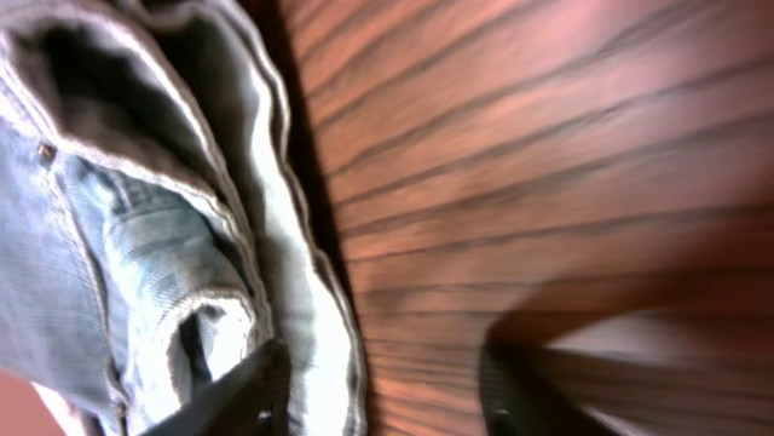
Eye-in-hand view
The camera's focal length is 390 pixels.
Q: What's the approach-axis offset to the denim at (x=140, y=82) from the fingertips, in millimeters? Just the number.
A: 27
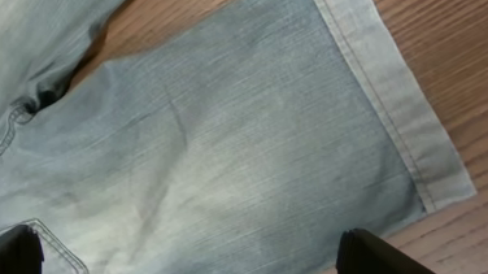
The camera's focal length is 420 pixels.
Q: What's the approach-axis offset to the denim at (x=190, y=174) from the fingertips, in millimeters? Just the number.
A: 222
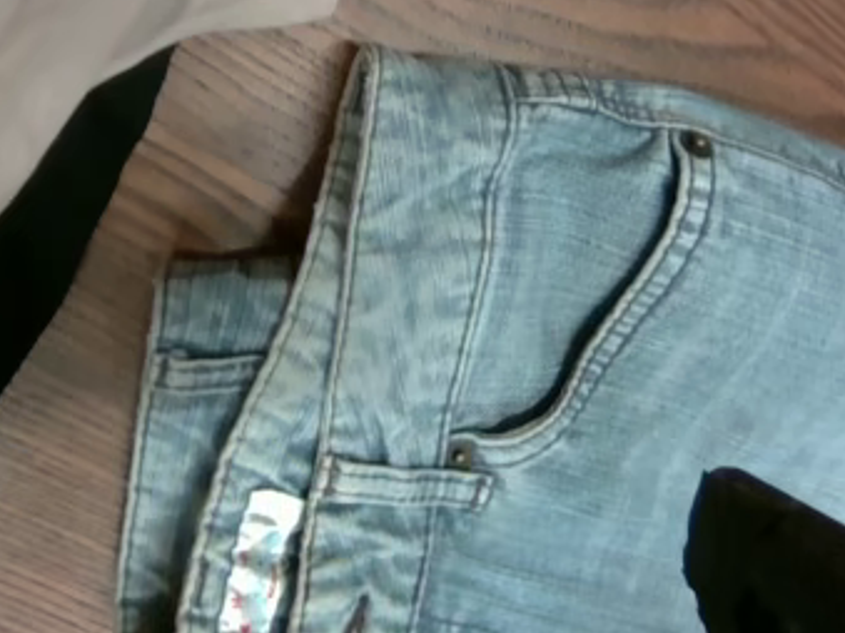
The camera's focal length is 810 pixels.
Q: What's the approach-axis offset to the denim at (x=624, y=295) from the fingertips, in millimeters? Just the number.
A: 127
